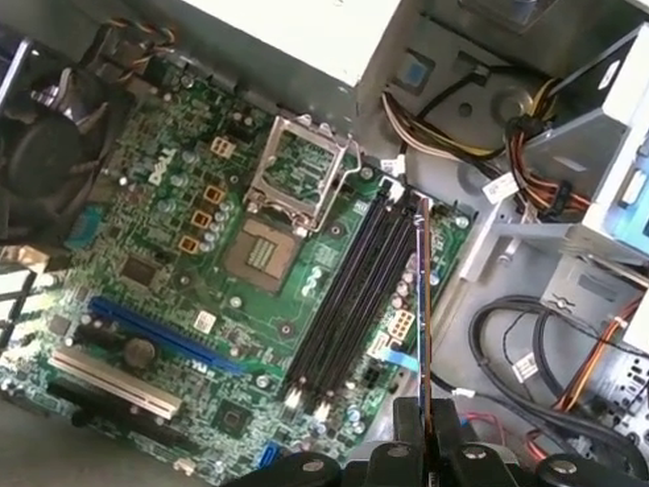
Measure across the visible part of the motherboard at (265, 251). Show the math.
Real size ≈ 24.8 cm
Edges: (159, 459), (327, 131)
Size in the image = √((327 - 159)² + (459 - 131)²) = 369 px
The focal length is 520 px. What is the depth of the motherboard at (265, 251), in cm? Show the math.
Depth = focal length × real size / size in the image = 520 × 24.8 / 369 = 34.9 cm
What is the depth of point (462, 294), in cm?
37.2
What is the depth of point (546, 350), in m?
0.37
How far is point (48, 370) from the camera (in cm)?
34.8
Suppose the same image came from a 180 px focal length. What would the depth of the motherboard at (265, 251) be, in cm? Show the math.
Depth = focal length × real size / size in the image = 180 × 24.8 / 369 = 12.1 cm
